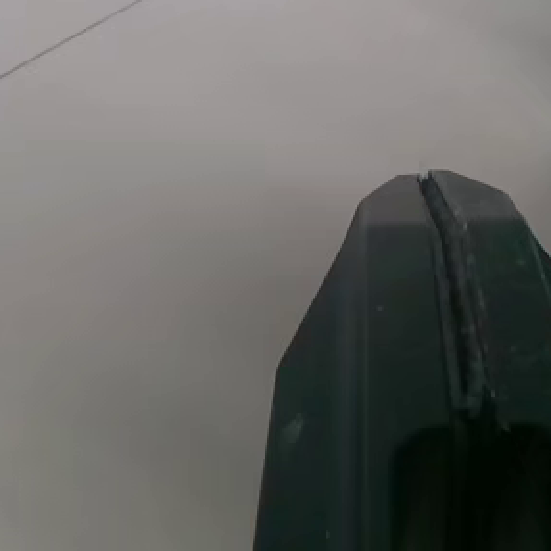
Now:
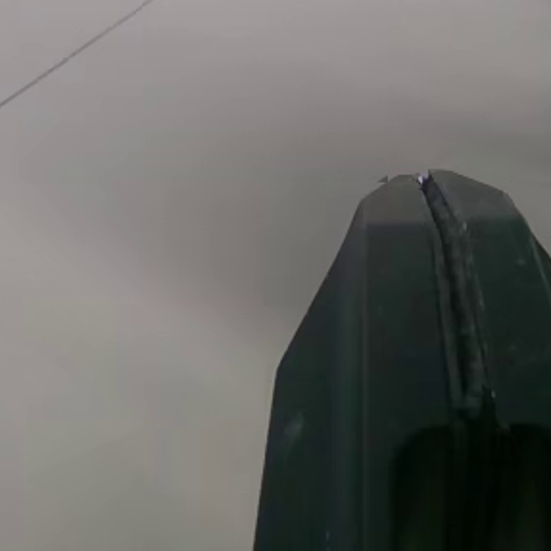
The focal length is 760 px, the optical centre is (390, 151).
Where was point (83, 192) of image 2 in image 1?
[49, 190]
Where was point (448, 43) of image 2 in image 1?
[436, 68]
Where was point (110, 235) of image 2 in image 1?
[71, 235]
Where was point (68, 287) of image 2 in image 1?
[21, 284]
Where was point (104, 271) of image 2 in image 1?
[61, 271]
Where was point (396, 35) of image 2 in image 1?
[384, 56]
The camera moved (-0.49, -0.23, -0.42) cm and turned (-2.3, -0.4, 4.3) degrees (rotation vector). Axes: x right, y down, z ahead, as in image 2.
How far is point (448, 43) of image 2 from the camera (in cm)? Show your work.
Match in image 1: (436, 68)
Lens distortion: small
With the camera's turn undone = (436, 68) rotated by (2.3, 0.4, -4.3) degrees = (434, 34)
Disparity in x = 434 - 448 = -14 px
Pixels from centre = 434 - 390 = 44 px
Depth = (focal length * move right - pixels from centre * move ahead) / disparity = (760 * (-0.49) - 44 * (-0.42)) / (-14) = (-372.4 - (-18.48)) / (-14) = -353.92 / (-14) = 25.3 cm
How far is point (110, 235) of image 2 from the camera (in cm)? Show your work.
Match in image 1: (71, 235)
Lens distortion: small
With the camera's turn undone = (71, 235) rotated by (2.3, 0.4, -4.3) degrees = (85, 227)
Disparity in x = 85 - 110 = -25 px
Pixels from centre = 85 - 390 = -305 px
Depth = (focal length * move right - pixels from centre * move ahead) / disparity = (760 * (-0.49) - (-305) * (-0.42)) / (-25) = (-372.4 - 128.1) / (-25) = -500.5 / (-25) = 20.0 cm
